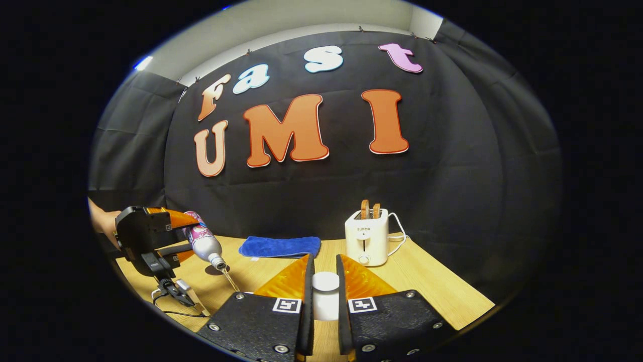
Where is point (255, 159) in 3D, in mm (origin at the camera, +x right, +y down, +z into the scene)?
(-287, -128, 644)

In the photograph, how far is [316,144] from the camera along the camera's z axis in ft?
1.97

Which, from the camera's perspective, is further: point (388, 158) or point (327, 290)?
point (388, 158)

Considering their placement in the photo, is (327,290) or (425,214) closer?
(327,290)

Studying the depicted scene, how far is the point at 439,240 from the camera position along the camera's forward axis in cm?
52.8

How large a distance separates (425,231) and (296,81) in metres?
0.95

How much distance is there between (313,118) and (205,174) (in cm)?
65.2

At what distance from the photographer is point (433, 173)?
0.53m

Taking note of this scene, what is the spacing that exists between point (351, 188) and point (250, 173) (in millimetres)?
440

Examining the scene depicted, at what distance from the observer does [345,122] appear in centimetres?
57.2

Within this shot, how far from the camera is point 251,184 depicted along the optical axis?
666mm

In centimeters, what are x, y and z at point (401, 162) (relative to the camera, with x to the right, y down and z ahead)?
(30.2, -9.8, 55.6)

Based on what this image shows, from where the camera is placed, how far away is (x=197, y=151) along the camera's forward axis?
700 millimetres

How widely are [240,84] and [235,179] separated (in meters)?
0.62

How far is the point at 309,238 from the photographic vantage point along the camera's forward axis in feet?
2.14

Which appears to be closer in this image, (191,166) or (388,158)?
(388,158)

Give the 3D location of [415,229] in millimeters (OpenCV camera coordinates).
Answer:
(399, 215, 582)

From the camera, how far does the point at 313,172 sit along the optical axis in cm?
62.2

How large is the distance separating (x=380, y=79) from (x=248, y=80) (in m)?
0.69

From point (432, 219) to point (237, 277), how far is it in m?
0.77

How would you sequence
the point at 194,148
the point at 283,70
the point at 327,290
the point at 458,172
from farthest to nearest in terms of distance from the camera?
the point at 194,148, the point at 283,70, the point at 458,172, the point at 327,290

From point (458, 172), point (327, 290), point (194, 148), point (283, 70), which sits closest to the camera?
point (327, 290)

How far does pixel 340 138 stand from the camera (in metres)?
0.58
